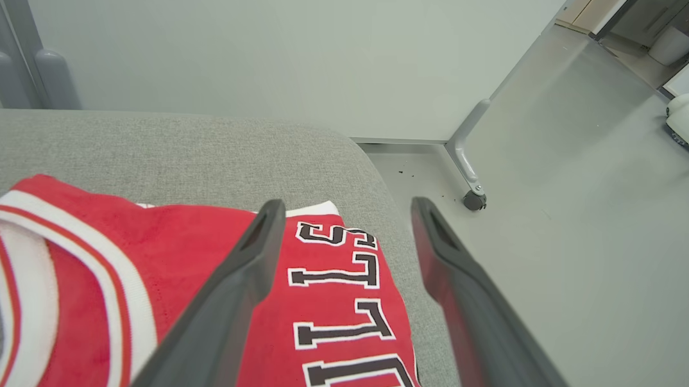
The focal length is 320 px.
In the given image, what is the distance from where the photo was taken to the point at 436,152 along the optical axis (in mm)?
1074

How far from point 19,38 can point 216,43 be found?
259mm

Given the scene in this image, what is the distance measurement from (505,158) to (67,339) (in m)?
1.310

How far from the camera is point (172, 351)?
0.059 meters

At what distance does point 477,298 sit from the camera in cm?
7.4

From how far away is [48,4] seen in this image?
1.206ft

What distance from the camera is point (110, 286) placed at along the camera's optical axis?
5.22 inches

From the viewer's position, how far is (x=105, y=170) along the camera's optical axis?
0.741 feet

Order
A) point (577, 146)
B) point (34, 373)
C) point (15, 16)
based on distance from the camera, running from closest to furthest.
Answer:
point (34, 373)
point (15, 16)
point (577, 146)

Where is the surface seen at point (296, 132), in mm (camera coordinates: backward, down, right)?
(-349, -68, -53)

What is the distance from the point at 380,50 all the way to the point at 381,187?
37.0 cm

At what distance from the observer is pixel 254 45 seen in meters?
0.511

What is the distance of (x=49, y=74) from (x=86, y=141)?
33.4 cm

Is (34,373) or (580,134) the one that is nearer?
(34,373)

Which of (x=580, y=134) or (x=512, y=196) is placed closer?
(x=512, y=196)

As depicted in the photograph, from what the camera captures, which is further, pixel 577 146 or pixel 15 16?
pixel 577 146

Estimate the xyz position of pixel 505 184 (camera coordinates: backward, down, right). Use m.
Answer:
(-1.086, -0.032, 0.550)

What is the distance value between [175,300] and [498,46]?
79.7 cm

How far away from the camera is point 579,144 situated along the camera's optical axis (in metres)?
1.466

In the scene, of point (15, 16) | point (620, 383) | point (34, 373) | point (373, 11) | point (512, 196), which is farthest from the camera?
point (512, 196)

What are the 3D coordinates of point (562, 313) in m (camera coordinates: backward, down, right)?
(-0.808, 0.305, 0.552)

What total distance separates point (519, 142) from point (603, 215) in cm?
39.6

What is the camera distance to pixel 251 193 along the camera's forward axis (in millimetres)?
264
